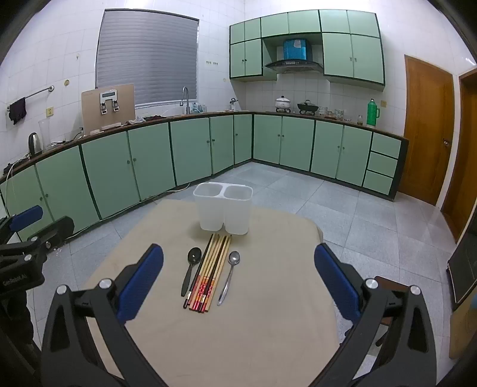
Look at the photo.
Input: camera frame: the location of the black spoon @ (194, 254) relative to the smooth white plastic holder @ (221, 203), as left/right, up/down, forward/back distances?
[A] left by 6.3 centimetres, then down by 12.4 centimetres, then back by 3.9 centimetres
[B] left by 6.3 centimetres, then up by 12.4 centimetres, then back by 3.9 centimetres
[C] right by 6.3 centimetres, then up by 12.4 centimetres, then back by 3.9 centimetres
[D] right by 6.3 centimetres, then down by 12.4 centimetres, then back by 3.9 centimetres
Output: [A]
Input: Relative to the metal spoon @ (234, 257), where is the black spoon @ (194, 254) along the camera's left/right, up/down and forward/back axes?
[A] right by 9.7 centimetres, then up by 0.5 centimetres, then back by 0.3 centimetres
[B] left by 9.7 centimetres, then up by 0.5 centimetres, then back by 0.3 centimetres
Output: [B]
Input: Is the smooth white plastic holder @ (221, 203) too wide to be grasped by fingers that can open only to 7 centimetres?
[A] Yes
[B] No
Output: [A]
